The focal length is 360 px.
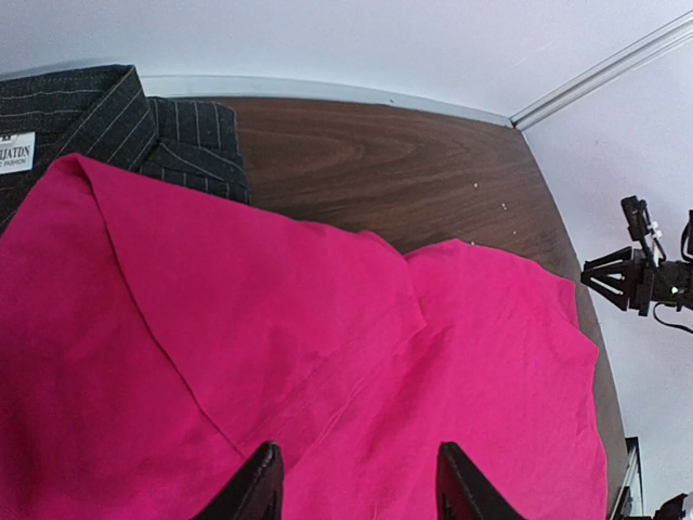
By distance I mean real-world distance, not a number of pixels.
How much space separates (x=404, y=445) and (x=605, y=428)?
471 mm

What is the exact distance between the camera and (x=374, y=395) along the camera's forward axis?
224 millimetres

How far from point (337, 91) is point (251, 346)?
0.872 ft

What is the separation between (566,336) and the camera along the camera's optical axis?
41.6 centimetres

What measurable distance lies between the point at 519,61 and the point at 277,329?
44.8cm

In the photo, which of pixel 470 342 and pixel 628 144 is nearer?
pixel 470 342

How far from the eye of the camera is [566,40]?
355 millimetres

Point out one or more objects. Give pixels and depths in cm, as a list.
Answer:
- charcoal pinstriped shirt [120,124]: 13.9 cm

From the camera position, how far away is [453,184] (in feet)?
1.195

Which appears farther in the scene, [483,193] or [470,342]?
[483,193]

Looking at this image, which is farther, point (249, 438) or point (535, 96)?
point (535, 96)

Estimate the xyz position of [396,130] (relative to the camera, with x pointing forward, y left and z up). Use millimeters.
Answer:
(336, -40, 137)

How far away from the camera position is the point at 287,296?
176mm

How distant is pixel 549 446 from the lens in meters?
0.338

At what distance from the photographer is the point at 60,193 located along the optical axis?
0.107 m

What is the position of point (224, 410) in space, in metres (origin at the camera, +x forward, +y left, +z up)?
(0.134, 0.053, -0.056)

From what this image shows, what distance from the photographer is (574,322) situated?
17.85 inches

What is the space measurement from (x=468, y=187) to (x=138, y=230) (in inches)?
13.37
